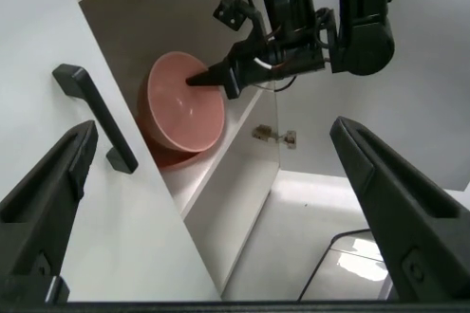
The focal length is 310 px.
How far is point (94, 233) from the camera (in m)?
0.251
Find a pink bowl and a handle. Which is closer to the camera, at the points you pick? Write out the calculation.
Pink bowl: at (181, 109), depth: about 47.2 cm
Handle: at (72, 77), depth: about 19.2 cm
Comparison: 19.2 < 47.2
Closer: handle
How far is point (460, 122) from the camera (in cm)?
54.6
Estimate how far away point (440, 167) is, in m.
0.620
